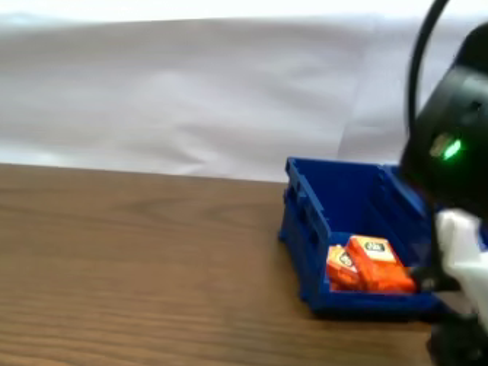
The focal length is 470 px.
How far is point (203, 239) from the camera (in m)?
0.485
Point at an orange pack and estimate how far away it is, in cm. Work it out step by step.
Location: (383, 273)
Edges: (358, 235), (394, 292)
Size in the image = sqrt((394 - 358)^2 + (292 - 235)^2) = 67 px
True size ≈ 5.6 cm
Depth = focal length * true size / size in the image = 470 * 5.6 / 67 = 39.3 cm
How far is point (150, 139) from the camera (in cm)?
57.4
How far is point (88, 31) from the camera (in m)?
0.512
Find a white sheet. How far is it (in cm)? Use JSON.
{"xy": [190, 80], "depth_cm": 53.6}
